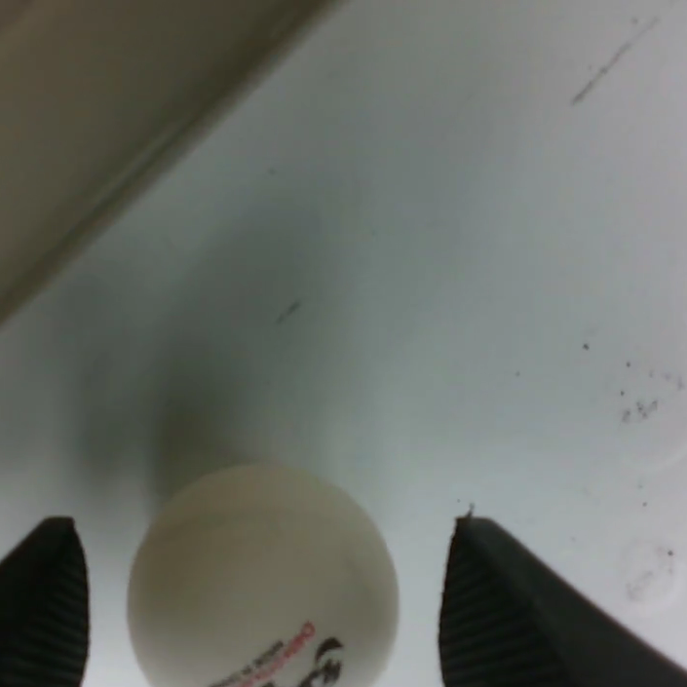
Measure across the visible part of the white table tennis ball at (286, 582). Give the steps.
True size: about 3.8 cm
Edges: (129, 582), (397, 582)
Apparent size = 397 - 129 = 268 px
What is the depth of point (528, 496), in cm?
15.6
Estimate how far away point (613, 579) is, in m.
0.16
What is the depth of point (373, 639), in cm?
11.6
